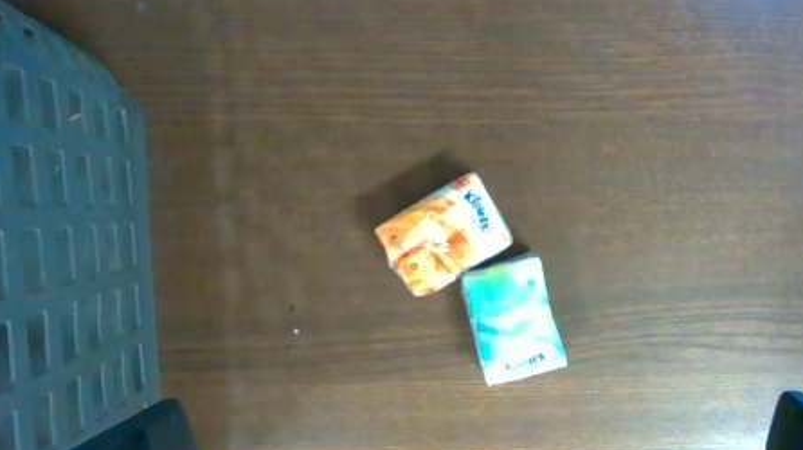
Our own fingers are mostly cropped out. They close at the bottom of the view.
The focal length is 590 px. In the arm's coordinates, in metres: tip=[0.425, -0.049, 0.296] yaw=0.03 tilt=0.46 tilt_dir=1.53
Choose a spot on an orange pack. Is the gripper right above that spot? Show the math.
Orange pack: at (442, 234)
Going straight down, the gripper lands at: (470, 275)
Offset right in the image ≈ -0.018 m
Offset up in the image ≈ 0.026 m
Image right, in the arm's axes = (cos(yaw), sin(yaw)) = (cos(0.03), sin(0.03)) = (1.000, 0.030)
Image up, in the arm's axes = (-sin(yaw), cos(yaw)) = (-0.030, 1.000)
Move = offset right × image right + offset up × image up = -0.018 × (1.000, 0.030) + 0.026 × (-0.030, 1.000) = (-0.019, 0.025) m
Goal = tip + move = (0.425, -0.049) + (-0.019, 0.025) = (0.406, -0.024) m
Length of the move = √((-0.019)² + 0.025²) = 0.031 m
Lined up (within 0.02 m)? 0.031 ≥ 0.02, so no
